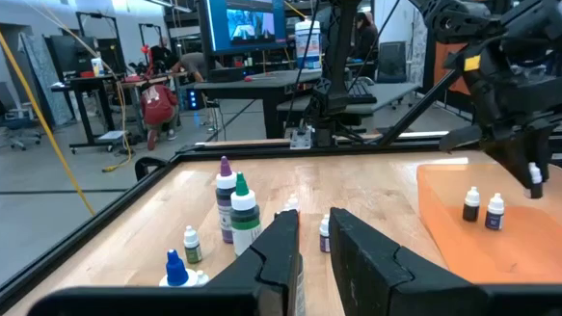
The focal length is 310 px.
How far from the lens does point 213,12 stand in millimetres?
1188

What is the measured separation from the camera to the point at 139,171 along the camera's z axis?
737mm

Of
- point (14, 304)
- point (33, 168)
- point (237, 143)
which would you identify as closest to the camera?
point (14, 304)

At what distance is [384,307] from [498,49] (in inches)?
18.39

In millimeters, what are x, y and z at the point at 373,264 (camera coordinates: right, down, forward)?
(20, 23, 66)

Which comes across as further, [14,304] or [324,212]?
[324,212]

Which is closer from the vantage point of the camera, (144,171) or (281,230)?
(281,230)

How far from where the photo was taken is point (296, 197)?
55.5 centimetres

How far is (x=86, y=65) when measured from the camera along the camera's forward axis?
3695 millimetres

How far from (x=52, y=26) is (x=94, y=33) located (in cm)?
61.7

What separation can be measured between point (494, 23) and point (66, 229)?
2.60m

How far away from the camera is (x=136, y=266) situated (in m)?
0.40

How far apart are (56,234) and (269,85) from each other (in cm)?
196.7

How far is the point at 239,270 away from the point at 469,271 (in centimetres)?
36.9

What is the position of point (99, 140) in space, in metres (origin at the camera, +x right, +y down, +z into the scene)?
(-2.114, -0.206, 3.613)

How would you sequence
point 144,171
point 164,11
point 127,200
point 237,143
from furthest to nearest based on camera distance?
1. point 164,11
2. point 237,143
3. point 144,171
4. point 127,200

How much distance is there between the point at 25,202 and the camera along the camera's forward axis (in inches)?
105.65

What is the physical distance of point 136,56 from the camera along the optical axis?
198.72 inches

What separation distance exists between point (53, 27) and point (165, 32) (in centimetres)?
153.5

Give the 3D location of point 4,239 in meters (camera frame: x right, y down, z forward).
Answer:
(-1.910, 0.563, 2.120)

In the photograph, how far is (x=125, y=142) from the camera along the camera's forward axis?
3640 millimetres

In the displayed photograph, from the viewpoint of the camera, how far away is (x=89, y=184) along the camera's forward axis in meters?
2.88

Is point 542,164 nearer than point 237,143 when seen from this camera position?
Yes
